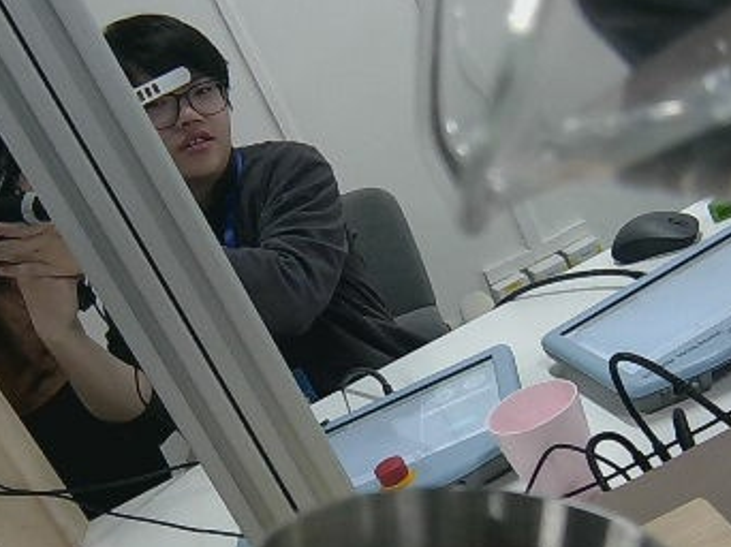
From the viewpoint, the spot at pixel (278, 90) is farther than the spot at pixel (56, 481) by approximately 45.8 inches.
Out of the spot at pixel (503, 163) and the spot at pixel (45, 545), closest to the camera is the spot at pixel (503, 163).
Between the spot at pixel (43, 20) and the spot at pixel (278, 90), the distance is 76.4 inches.
Of the spot at pixel (503, 105) and the spot at pixel (43, 20), the camera is closer to the spot at pixel (503, 105).
The spot at pixel (385, 208) sits 69.5 inches from the camera.
Between the spot at pixel (503, 105) and the spot at pixel (45, 545), the distance is 42.8 inches.
Taking depth into account, the spot at pixel (56, 481) and the spot at pixel (385, 208) are 31.0 inches apart.
